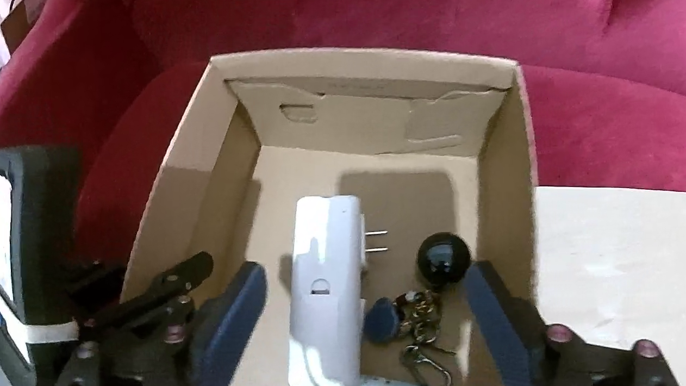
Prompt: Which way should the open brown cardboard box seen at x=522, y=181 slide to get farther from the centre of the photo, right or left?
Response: right

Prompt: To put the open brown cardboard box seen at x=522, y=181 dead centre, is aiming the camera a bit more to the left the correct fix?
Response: no

